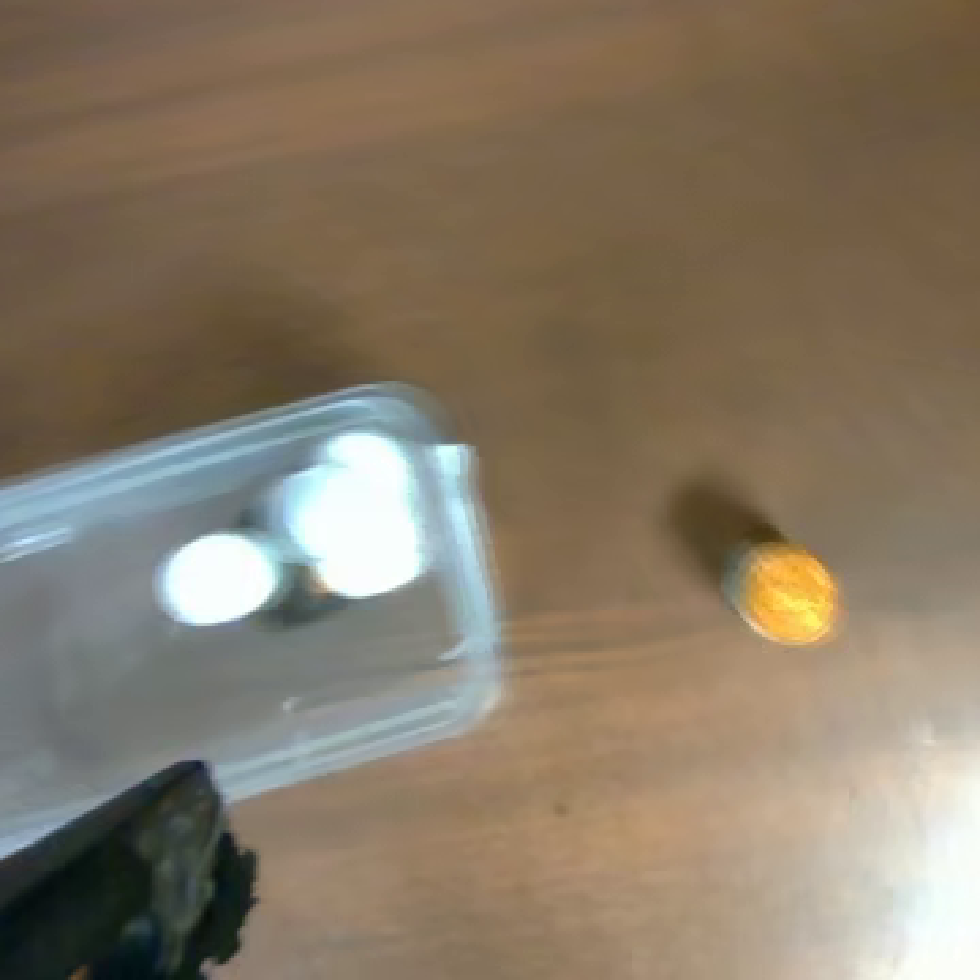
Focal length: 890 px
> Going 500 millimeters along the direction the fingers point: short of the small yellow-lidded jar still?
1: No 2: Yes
1
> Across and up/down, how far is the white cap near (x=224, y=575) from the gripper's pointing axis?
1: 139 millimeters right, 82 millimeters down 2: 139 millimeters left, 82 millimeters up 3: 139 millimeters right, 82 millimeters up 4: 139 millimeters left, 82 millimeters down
4
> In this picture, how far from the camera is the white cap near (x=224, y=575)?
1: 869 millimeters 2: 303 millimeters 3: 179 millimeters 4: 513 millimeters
2
